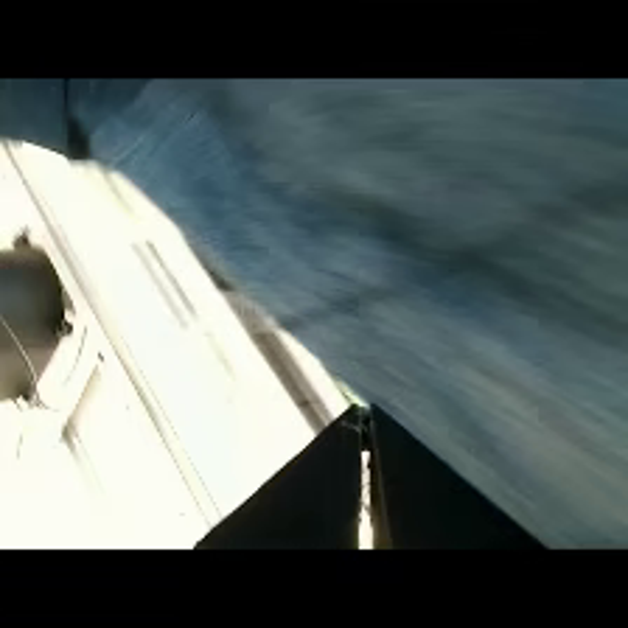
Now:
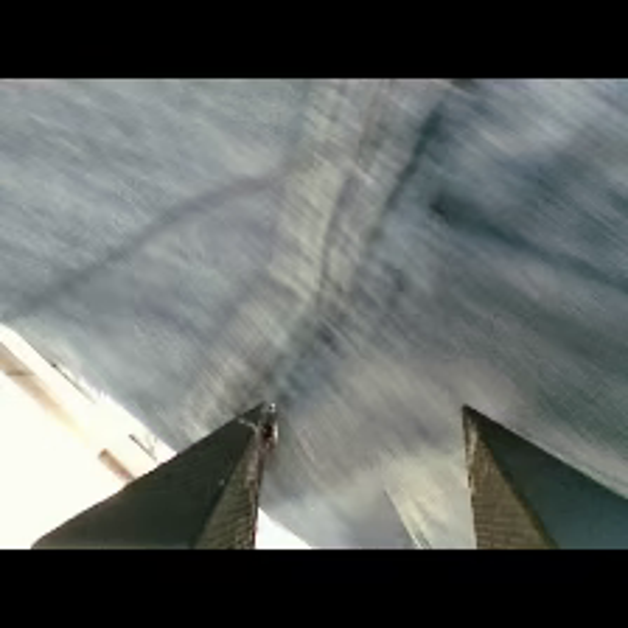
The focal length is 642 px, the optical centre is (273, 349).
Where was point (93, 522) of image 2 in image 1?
on the gripper
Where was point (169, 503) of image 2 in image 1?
on the gripper
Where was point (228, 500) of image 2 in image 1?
on the gripper
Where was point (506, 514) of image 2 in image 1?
on the gripper
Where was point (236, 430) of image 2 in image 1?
on the gripper
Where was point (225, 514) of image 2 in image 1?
on the gripper
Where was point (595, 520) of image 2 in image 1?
on the gripper
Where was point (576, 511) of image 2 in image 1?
on the gripper
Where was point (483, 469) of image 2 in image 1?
on the gripper
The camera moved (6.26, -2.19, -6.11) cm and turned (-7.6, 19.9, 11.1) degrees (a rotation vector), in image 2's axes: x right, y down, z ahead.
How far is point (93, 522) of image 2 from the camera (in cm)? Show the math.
In image 1: it moves with the camera, so can't triangulate
Depth by eye: about 10.5 cm
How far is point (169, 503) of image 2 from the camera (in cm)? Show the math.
In image 1: it moves with the camera, so can't triangulate
Depth by eye: about 11.2 cm
